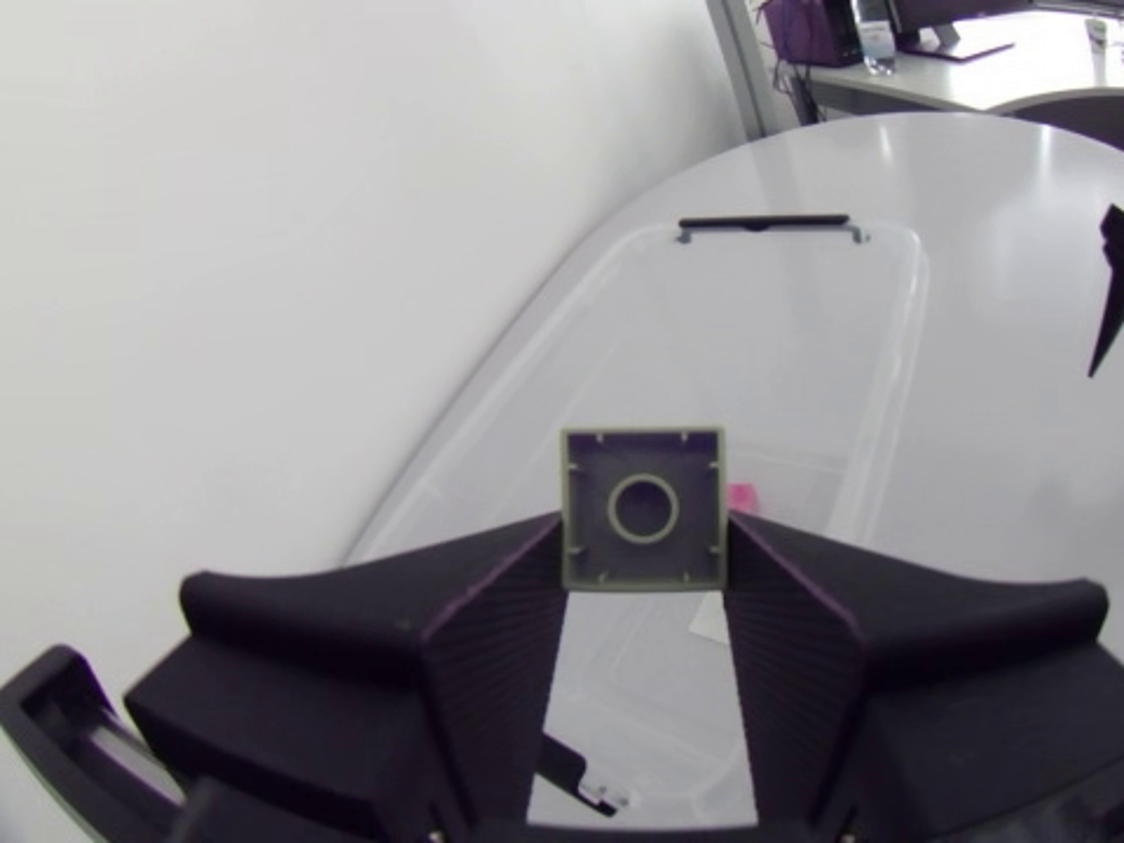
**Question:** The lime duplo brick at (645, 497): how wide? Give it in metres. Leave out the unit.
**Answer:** 0.032

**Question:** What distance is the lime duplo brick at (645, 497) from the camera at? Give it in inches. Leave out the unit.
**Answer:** 4.0

